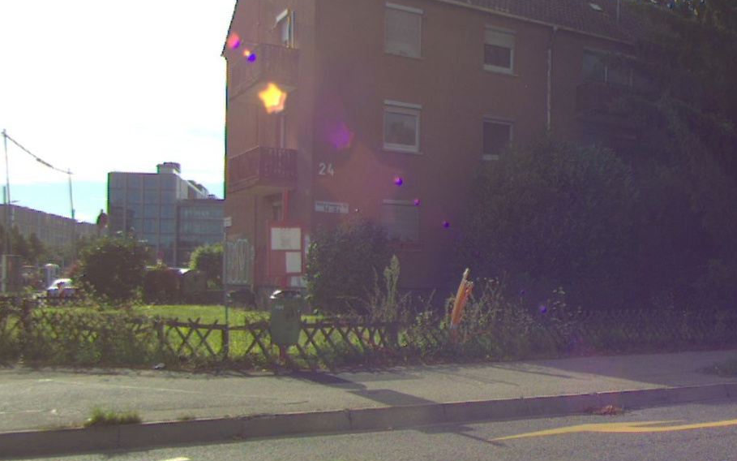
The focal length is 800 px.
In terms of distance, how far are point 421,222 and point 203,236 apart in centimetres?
1923

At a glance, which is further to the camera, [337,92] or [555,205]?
[337,92]

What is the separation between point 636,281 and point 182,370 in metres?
14.3

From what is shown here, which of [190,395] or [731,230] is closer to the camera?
[190,395]

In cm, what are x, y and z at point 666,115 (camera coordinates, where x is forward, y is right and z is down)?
(1863, 720, -270)

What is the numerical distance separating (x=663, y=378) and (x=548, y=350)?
333cm

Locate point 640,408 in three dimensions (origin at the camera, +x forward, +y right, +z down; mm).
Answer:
(8047, 2854, 1807)

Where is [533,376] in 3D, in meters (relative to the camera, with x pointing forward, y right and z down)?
(9.54, 2.01, 1.72)

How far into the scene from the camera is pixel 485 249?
66.5ft

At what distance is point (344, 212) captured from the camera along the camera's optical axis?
23.1 metres

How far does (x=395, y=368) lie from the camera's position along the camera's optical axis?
1038cm

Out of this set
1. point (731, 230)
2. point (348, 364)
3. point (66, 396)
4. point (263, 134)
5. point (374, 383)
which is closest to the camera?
point (66, 396)

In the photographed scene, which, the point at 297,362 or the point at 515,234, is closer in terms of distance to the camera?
the point at 297,362

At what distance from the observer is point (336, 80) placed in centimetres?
2314

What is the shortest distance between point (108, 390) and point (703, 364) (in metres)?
7.60

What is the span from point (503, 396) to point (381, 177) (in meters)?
15.5

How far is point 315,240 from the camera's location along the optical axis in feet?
63.6

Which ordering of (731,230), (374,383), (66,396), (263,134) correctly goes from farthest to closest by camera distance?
1. (263,134)
2. (731,230)
3. (374,383)
4. (66,396)

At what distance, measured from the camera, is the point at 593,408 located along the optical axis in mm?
8161

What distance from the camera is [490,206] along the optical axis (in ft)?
67.4

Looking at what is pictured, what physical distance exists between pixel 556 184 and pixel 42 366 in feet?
42.6

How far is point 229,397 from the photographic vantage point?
7965 mm

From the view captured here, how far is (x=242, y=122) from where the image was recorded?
28.5m
